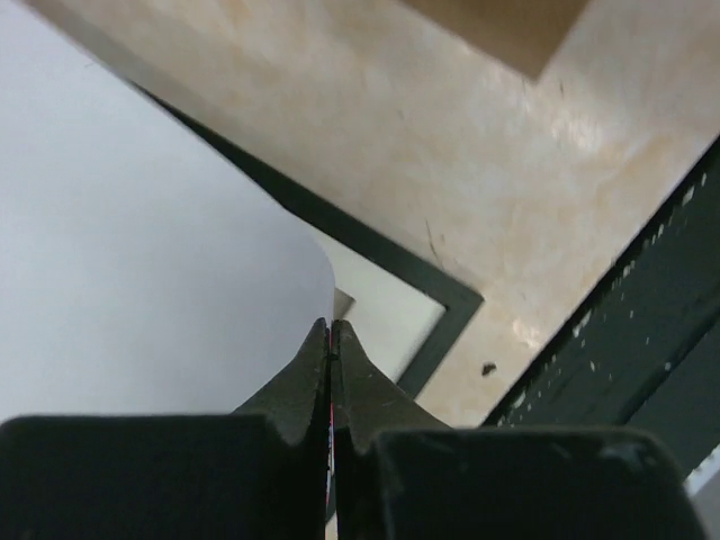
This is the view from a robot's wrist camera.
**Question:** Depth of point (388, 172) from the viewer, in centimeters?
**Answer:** Its depth is about 30.0 cm.

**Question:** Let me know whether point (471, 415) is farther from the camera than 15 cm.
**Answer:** yes

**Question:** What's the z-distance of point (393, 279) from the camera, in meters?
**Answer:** About 0.305 m from the camera.

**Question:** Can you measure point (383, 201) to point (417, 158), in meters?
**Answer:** ~0.034 m

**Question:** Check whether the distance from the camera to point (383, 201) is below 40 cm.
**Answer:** yes

